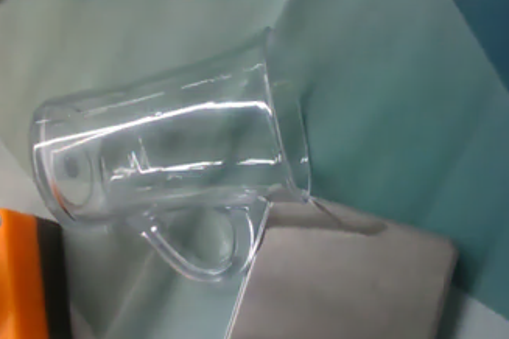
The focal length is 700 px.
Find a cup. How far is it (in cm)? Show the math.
Pixel: (165, 145)
Edge pixels: (57, 216), (304, 135)
Apparent span = sqrt((304 - 57)**2 + (216 - 135)**2) = 260 px
Real span ~ 14.2 cm
Distance = focal length * real span / apparent span = 700 * 14.2 / 260 = 38.2 cm
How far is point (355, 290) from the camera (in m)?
0.37
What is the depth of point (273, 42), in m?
0.41
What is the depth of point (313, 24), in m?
0.41
